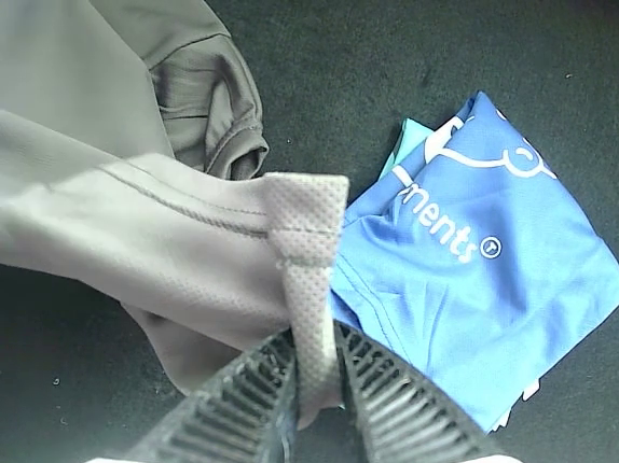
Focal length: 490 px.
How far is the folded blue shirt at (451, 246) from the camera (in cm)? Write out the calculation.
Real size ≈ 16.1 cm
Opposite edges: (381, 177), (562, 356)
Size in the image = √((562 - 381)² + (356 - 177)²) = 255 px
Distance from the camera = focal length · real size / size in the image = 490 · 16.1 / 255 = 30.9 cm
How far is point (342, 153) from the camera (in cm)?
31.0
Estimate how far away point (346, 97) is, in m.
0.309
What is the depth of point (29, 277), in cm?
26.3
